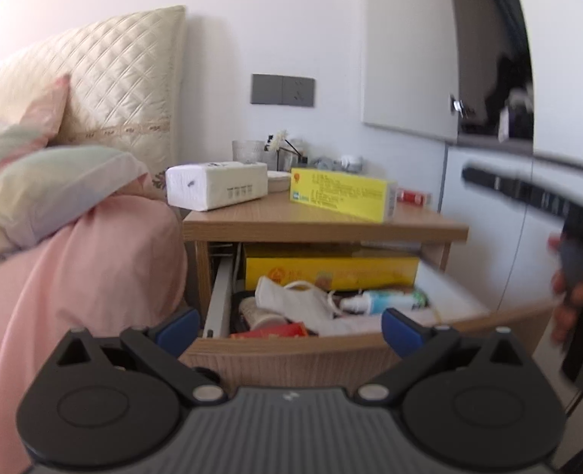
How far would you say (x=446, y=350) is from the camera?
0.241 ft

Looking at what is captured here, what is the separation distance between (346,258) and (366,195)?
0.093 meters

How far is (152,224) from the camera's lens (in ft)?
1.444

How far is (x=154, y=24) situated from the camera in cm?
46.3

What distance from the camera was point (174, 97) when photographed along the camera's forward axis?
557 millimetres

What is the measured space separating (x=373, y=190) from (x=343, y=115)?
18.91 inches

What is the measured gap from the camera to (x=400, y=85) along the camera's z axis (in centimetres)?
69.3

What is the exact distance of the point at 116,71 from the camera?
46.5 cm

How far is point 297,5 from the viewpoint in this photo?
591 mm

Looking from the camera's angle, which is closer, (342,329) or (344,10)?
(342,329)

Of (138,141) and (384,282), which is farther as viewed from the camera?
(138,141)

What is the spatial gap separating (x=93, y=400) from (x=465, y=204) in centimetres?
90.7

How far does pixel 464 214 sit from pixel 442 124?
0.293 meters

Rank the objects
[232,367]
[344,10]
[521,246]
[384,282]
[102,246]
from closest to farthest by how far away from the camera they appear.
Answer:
[232,367]
[102,246]
[384,282]
[521,246]
[344,10]

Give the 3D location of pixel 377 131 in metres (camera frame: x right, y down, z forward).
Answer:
(0.248, -0.306, 0.752)

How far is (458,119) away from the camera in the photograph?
742 millimetres

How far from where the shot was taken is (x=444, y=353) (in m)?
0.072

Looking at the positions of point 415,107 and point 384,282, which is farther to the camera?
point 415,107

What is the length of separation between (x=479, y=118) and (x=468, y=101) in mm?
75

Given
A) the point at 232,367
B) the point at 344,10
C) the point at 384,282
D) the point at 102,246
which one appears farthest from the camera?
the point at 344,10

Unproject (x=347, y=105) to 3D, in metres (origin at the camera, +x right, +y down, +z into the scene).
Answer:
(0.157, -0.366, 0.716)

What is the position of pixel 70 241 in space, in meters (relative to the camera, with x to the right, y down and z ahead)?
(-0.257, 0.003, 0.253)

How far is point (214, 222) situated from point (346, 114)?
57.9cm
